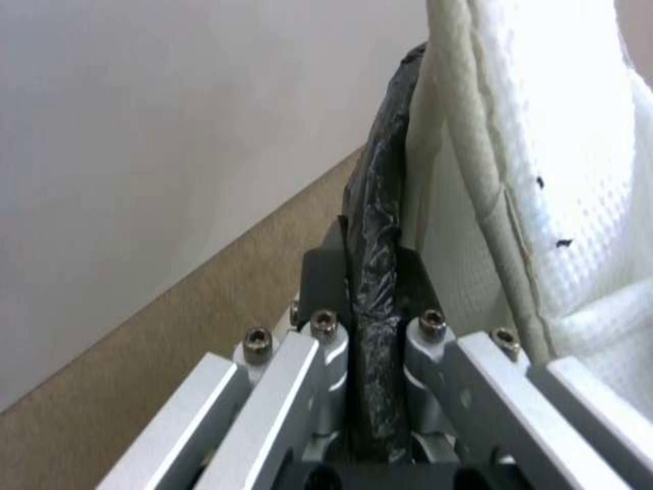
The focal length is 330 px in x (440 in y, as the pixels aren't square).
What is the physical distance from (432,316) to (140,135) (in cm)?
34.0

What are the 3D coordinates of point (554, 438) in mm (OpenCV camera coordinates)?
(40, 26, 58)

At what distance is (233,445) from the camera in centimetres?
5.9

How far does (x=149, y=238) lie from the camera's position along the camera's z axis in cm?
41.5

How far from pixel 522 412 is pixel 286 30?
418 mm

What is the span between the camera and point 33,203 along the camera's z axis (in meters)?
0.29

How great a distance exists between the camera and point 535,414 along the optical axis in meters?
0.06

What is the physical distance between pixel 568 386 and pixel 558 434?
15mm

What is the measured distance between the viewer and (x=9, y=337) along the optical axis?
1.066 ft

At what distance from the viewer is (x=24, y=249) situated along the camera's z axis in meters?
0.30

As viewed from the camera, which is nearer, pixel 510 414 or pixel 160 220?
pixel 510 414

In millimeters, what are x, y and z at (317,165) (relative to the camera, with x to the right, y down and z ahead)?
(-21, -129, 735)

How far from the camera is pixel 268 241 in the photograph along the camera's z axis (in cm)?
63.0

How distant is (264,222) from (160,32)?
0.37 metres

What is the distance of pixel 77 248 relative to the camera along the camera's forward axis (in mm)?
341

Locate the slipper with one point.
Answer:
[558, 156]

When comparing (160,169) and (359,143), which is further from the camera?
(359,143)

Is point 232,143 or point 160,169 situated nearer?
point 160,169
